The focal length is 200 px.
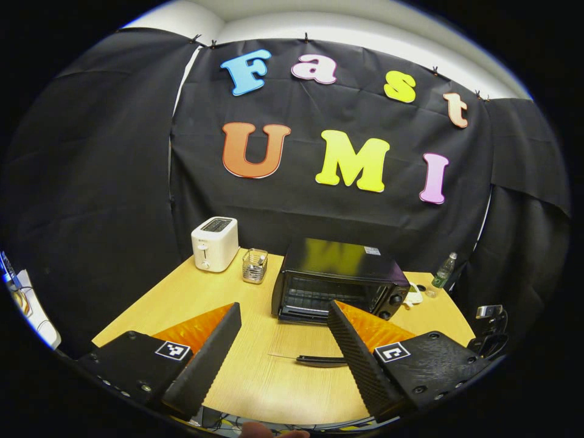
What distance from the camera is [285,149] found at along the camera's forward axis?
2.612 ft

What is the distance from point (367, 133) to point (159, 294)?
1.052 m

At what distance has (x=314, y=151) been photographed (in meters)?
0.799

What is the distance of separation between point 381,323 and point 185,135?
3.138 feet

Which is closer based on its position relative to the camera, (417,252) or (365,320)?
(365,320)

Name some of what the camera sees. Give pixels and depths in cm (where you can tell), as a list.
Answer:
- wire cup [255,266]
- black electric oven [337,280]: 37.9 cm
- white toaster [215,244]: 56.1 cm
- black clamp [490,328]

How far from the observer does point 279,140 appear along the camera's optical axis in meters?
0.785

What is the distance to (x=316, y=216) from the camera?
85.1 cm

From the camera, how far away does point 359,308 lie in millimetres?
444

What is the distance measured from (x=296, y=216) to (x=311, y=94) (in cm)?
65.3

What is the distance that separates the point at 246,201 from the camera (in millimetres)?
833

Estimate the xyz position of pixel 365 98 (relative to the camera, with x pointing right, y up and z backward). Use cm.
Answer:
(34.2, 64.2, -69.3)

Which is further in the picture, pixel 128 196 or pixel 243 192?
pixel 243 192

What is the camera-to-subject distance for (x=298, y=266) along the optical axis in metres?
0.407

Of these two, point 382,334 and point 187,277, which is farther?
point 187,277

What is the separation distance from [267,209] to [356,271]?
53.9 cm

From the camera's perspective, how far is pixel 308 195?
837mm

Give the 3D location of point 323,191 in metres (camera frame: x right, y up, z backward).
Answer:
(0.139, 0.135, -0.834)
